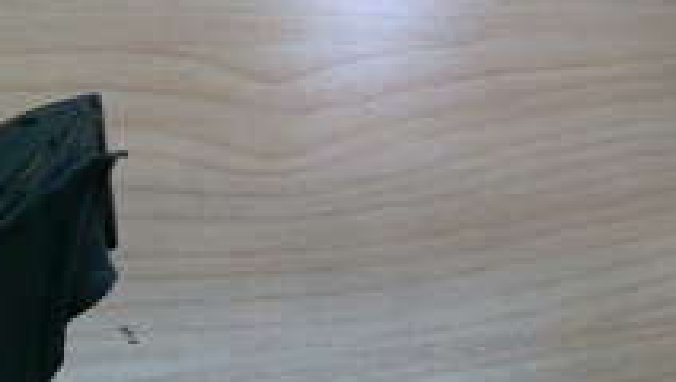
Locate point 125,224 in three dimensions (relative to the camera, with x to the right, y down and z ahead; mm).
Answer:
(-43, 7, 143)

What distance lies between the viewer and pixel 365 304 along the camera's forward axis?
0.14 metres

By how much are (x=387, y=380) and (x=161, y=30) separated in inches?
4.25

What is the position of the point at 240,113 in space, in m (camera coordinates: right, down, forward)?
(-0.023, -0.019, 0.166)

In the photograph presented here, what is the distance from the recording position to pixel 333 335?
0.13 meters

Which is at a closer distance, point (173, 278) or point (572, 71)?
point (173, 278)

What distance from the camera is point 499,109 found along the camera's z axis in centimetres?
17.8

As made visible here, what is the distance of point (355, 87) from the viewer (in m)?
0.18

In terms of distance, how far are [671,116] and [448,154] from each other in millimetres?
68

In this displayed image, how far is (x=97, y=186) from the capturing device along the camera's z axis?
8.9 cm

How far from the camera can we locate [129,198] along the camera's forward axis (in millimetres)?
147

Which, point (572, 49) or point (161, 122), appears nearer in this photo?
point (161, 122)

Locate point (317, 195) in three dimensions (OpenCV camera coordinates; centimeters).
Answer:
(-0.5, 0.1, 15.3)

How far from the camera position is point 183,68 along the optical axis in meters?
0.17

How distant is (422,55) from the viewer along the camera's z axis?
0.615 feet

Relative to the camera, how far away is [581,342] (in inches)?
5.48

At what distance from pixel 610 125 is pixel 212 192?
4.12 inches

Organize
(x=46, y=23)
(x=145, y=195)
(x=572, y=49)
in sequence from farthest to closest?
(x=572, y=49)
(x=46, y=23)
(x=145, y=195)

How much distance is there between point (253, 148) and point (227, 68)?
2.8 centimetres

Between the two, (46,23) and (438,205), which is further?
(46,23)

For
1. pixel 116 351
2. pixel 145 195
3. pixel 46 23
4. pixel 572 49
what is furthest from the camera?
pixel 572 49

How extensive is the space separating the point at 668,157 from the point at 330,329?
0.331 feet
